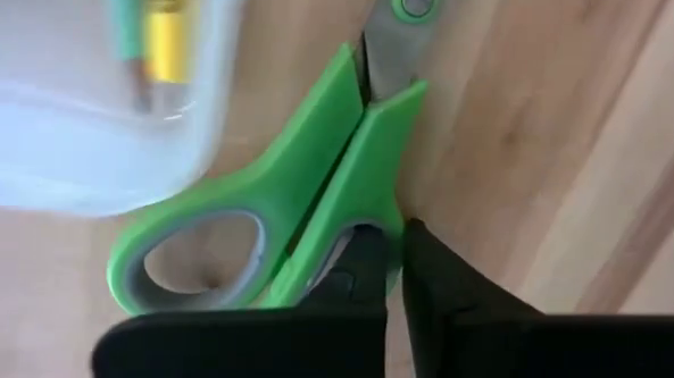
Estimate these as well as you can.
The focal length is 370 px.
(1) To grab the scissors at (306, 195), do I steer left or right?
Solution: Left.
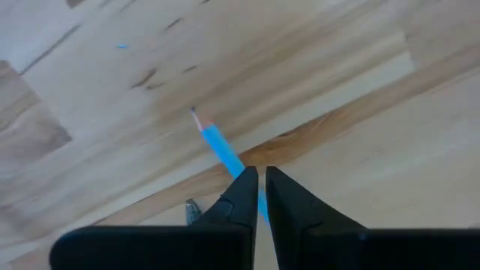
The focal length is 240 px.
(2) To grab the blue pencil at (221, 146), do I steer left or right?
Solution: Left.
